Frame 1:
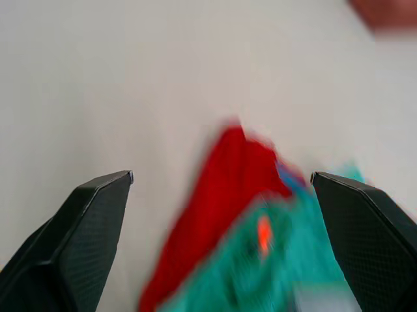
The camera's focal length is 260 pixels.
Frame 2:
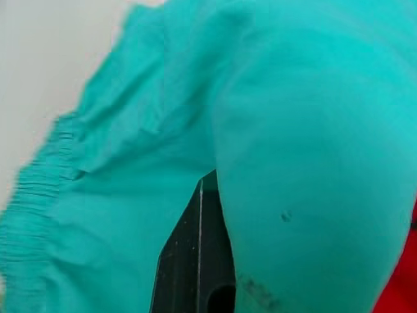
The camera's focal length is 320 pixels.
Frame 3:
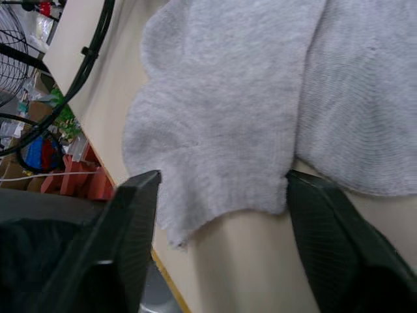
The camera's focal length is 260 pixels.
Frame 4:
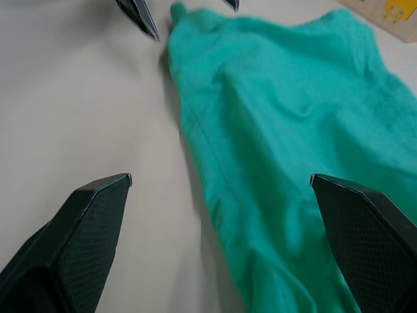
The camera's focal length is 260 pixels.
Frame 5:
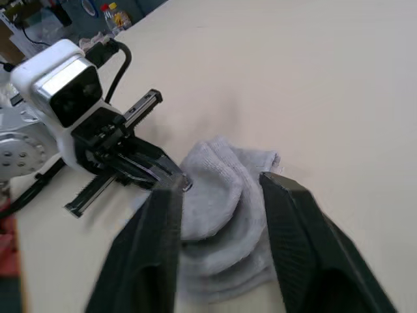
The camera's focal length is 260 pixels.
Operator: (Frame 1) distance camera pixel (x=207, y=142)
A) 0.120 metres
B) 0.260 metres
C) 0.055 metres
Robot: B
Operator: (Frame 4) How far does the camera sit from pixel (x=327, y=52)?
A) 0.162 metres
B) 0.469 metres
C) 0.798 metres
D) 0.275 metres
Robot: D
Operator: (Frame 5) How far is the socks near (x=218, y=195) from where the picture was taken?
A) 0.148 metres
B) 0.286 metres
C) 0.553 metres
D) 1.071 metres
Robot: A
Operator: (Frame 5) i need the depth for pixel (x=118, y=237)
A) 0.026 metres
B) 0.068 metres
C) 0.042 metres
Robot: B
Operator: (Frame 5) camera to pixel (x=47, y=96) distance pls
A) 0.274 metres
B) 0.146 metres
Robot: B
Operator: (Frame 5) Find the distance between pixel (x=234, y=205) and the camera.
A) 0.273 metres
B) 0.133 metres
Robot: B
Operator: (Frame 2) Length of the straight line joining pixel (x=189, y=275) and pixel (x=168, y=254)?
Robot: 0.010 metres
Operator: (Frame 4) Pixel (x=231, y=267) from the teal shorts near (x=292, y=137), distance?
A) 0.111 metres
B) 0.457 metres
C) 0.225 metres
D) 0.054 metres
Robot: A
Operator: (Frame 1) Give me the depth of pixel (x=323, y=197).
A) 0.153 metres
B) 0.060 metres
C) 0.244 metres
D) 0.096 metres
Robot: D
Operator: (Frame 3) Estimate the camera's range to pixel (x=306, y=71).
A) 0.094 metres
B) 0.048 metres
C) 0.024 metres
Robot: A
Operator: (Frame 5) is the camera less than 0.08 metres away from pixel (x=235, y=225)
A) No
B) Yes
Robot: A
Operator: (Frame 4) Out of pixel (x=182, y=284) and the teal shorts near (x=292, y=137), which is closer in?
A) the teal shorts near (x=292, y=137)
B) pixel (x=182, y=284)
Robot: B
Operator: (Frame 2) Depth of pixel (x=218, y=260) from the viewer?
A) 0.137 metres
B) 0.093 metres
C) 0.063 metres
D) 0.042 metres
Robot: C
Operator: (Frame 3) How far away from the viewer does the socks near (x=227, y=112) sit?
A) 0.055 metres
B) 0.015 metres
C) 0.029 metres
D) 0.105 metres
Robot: D
